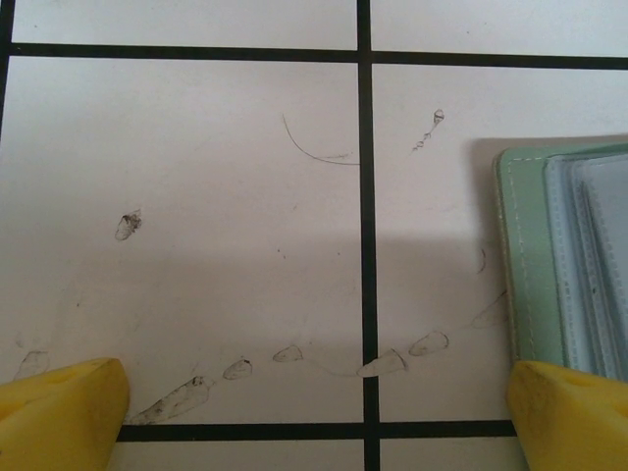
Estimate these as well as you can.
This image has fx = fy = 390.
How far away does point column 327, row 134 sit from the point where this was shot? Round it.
11 cm
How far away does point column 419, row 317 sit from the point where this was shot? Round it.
10 cm
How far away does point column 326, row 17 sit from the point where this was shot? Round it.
11 cm
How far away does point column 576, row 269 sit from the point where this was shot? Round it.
10 cm
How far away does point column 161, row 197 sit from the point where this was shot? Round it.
10 cm
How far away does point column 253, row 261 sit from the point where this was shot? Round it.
10 cm
